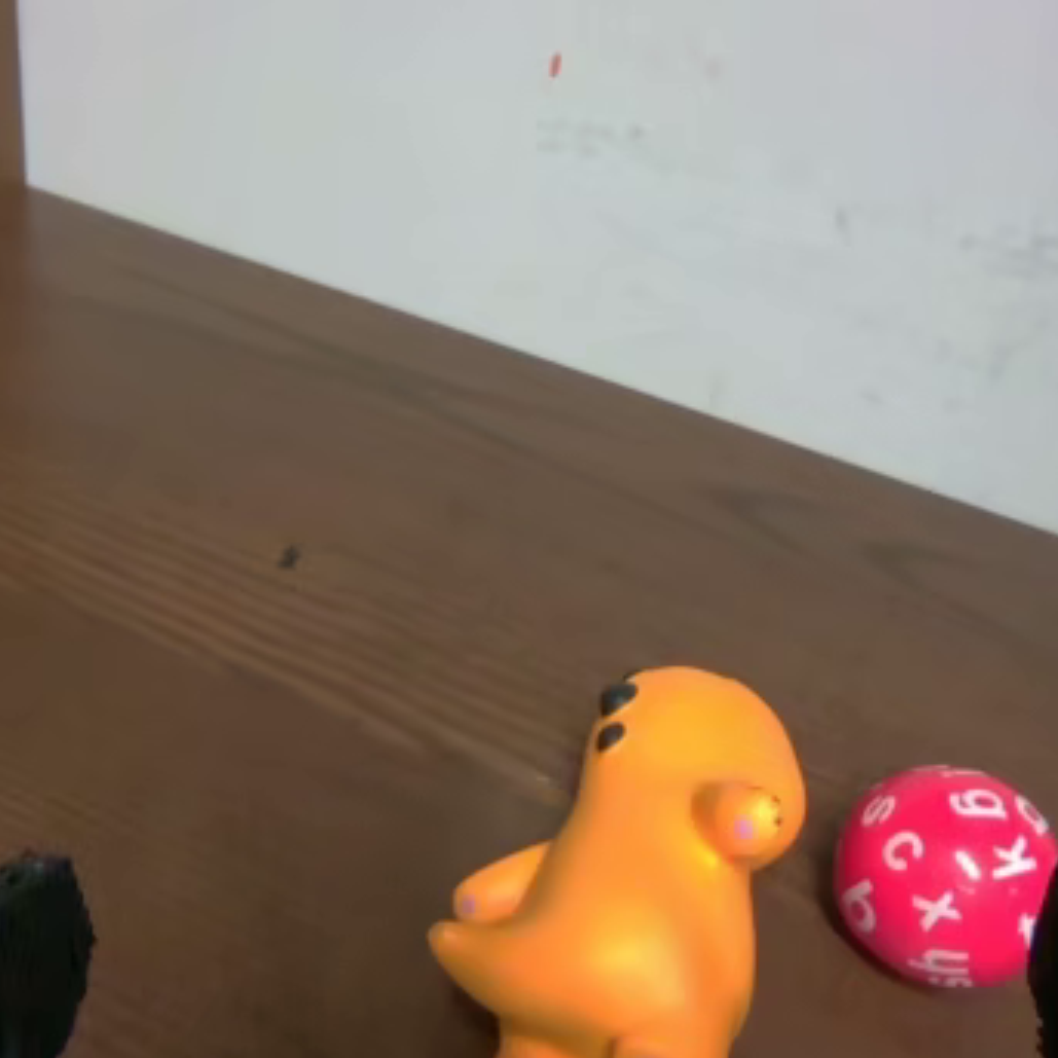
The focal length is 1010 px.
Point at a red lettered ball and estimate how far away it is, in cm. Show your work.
Pixel: (945, 843)
Endpoints: (910, 975), (972, 772)
Size in the image = sqrt((972 - 910)^2 + (975 - 772)^2) = 212 px
Actual size: about 6.2 cm
Distance = focal length * actual size / size in the image = 1010 * 6.2 / 212 = 29.5 cm
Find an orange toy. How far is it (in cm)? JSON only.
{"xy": [603, 939], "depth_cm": 22.1}
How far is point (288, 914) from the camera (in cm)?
27.8
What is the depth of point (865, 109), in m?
0.512
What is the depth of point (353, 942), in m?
0.275
